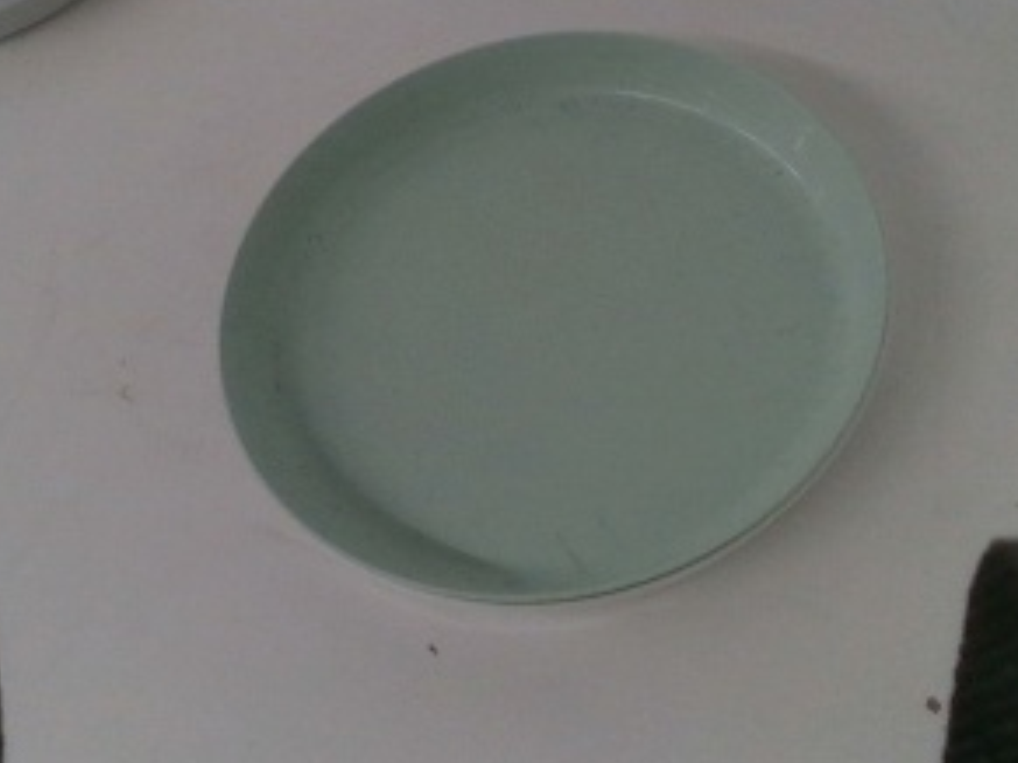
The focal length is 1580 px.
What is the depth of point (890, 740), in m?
0.372
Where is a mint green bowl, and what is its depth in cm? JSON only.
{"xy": [557, 309], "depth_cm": 45.3}
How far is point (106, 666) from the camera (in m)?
0.436
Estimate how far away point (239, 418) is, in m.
0.436
